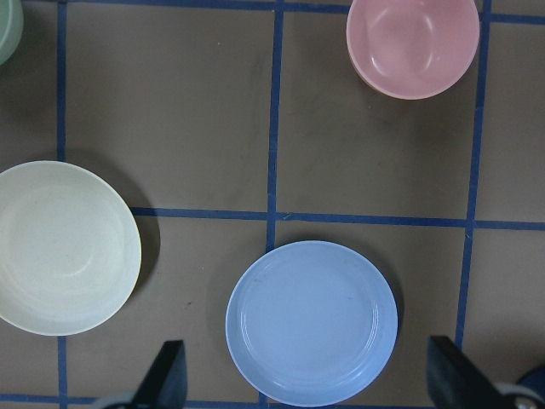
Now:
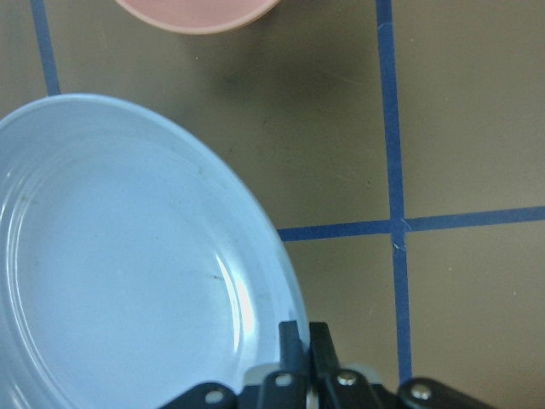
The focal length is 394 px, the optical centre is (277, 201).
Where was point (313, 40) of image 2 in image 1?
[439, 109]
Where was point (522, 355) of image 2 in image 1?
[530, 313]
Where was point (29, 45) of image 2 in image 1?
[265, 80]
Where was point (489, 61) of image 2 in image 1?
[531, 137]
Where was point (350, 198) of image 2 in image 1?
[445, 203]
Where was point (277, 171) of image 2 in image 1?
[404, 181]
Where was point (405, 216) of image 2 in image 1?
[475, 218]
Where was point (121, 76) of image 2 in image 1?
[320, 109]
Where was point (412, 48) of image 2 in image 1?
[491, 123]
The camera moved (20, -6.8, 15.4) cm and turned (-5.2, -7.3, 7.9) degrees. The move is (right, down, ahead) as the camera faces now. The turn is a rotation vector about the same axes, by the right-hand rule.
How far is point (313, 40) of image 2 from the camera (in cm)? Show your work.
In image 1: (439, 109)
Lens distortion: small
With the camera's turn undone = (439, 109) rotated by (5.2, 7.3, -7.9) degrees = (489, 36)
Shift in x = 489 - 313 = 176 px
Pixels from centre = 489 - 277 = 212 px
Depth = (focal length * move right - pixels from centre * move ahead) / shift = (394 * 20 - 212 * 15.4) / 176 = (7880 - 3264.8) / 176 = 4615.2 / 176 = 26.2 cm
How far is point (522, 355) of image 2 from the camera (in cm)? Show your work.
In image 1: (530, 313)
Lens distortion: small
With the camera's turn undone = (530, 313) rotated by (5.2, 7.3, -7.9) degrees = (614, 242)
Shift in y = 242 - 355 = -113 px
Pixels from centre = 242 - 201 = 41 px
Depth = (focal length * move down - pixels from centre * move ahead) / shift = (394 * (-6.8) - 41 * 15.4) / (-113) = (-2679.2 - 631.4) / (-113) = -3310.6 / (-113) = 29.3 cm
